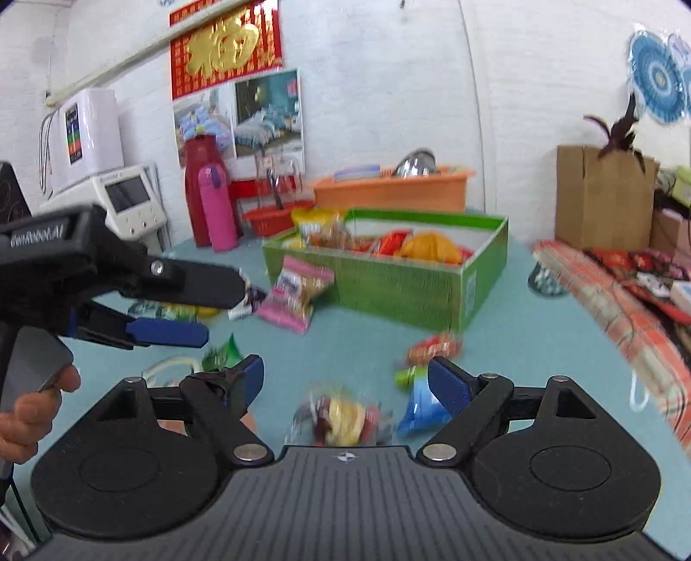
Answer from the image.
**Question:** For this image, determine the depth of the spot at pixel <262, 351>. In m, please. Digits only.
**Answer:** 0.310

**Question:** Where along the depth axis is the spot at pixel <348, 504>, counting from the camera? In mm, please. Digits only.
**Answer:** 43

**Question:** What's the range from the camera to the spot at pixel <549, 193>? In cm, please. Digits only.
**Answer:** 70.5

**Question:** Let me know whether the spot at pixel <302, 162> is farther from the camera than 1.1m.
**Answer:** No

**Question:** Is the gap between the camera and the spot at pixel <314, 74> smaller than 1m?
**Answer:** Yes

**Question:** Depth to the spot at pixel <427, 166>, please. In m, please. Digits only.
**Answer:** 0.535

